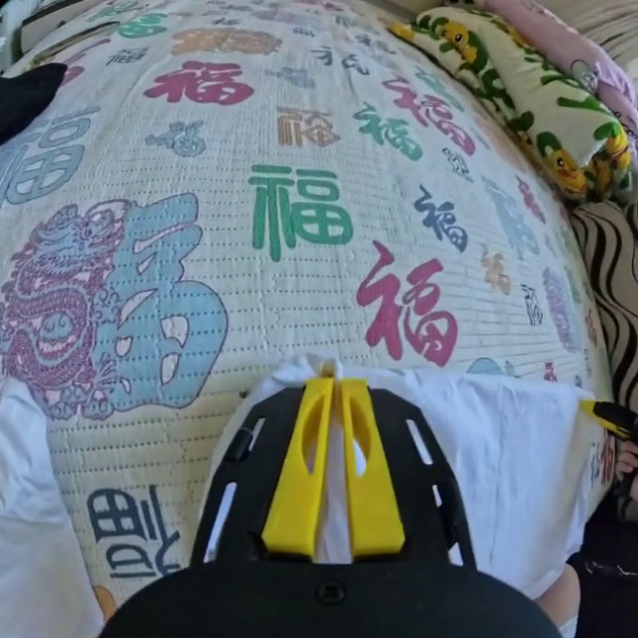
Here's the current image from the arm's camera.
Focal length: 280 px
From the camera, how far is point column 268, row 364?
6.7 inches
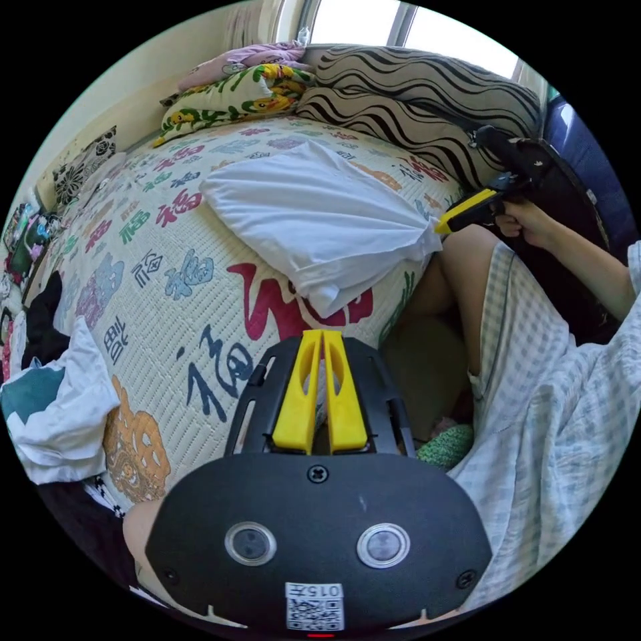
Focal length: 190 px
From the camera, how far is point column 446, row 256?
11.4 inches
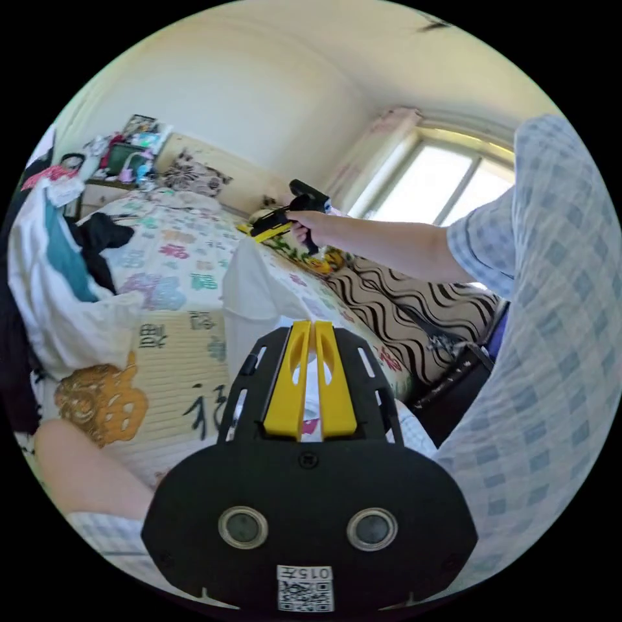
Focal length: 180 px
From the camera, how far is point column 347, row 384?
3.0 inches
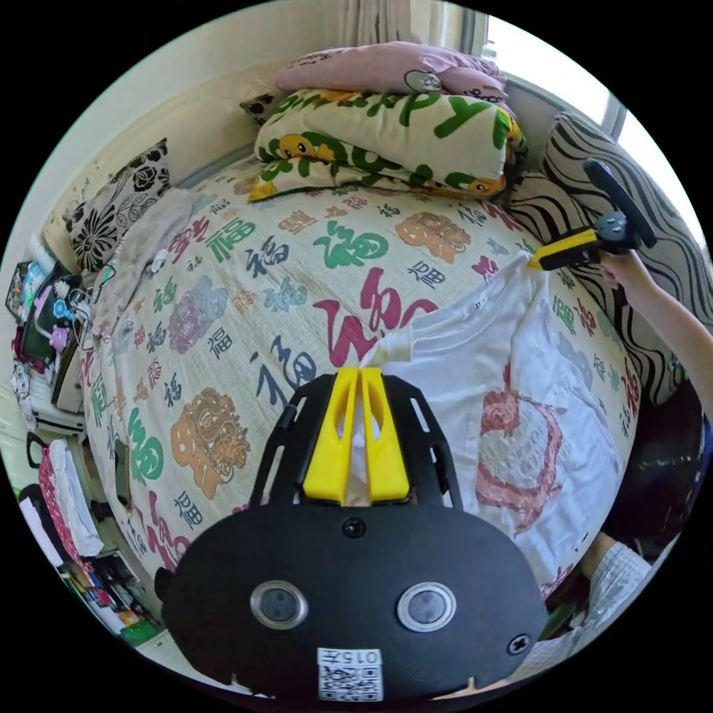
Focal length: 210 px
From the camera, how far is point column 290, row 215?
15.8 inches
